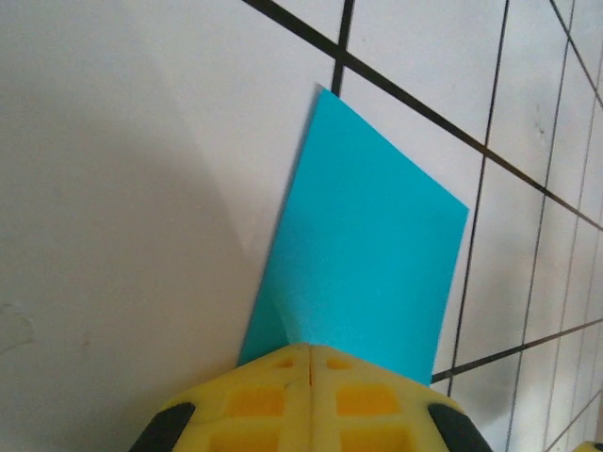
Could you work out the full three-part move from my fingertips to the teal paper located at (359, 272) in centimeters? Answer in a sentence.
The fingertips need to go 1.6 centimeters to the right, 1.0 centimeters up and 2.6 centimeters forward.
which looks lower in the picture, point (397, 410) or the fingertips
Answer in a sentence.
In the picture, point (397, 410) appears lower than the fingertips.
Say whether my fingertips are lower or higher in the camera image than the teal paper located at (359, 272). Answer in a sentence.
The fingertips are lower in the camera image.
